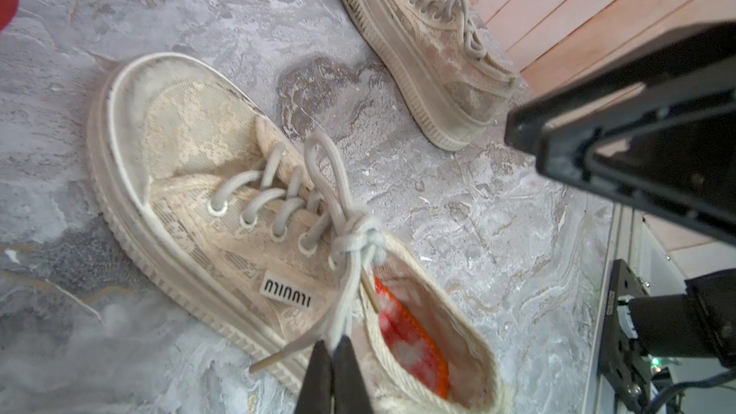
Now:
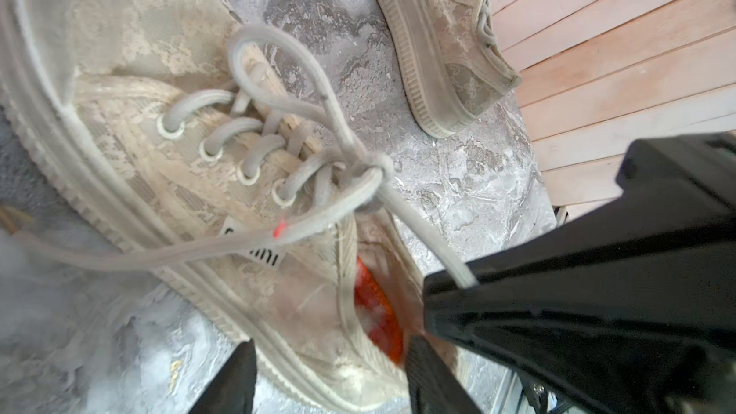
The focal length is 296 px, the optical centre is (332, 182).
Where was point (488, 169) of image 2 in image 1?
[517, 167]
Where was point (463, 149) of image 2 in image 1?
[484, 154]
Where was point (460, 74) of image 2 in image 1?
[459, 90]
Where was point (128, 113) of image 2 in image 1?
[186, 202]
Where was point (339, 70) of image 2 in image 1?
[347, 116]
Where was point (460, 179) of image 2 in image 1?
[487, 184]
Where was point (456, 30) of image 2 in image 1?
[446, 53]
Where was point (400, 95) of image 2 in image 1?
[408, 121]
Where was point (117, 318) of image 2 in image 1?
[201, 364]
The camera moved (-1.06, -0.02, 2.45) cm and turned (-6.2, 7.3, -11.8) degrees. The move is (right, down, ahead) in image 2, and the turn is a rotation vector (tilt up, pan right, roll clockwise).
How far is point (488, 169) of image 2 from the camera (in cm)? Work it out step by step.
Match in image 1: (517, 167)
Lens distortion: small
Corrected for the turn = (517, 167) rotated by (6.2, -7.3, 11.8) degrees = (471, 169)
Disparity in x = 471 - 488 = -17 px
Pixels from centre = 471 - 332 = 139 px
Depth = (focal length × move right - pixels from centre × move ahead) / disparity = (296 × (-1.06) - 139 × 2.45) / (-17) = (-313.76 - 340.55) / (-17) = -654.31 / (-17) = 38.5 cm
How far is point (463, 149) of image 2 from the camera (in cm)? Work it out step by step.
Match in image 1: (484, 154)
Lens distortion: small
Corrected for the turn = (484, 154) rotated by (6.2, -7.3, 11.8) degrees = (446, 151)
Disparity in x = 446 - 463 = -17 px
Pixels from centre = 446 - 332 = 114 px
Depth = (focal length × move right - pixels from centre × move ahead) / disparity = (296 × (-1.06) - 114 × 2.45) / (-17) = (-313.76 - 279.3) / (-17) = -593.06 / (-17) = 34.9 cm
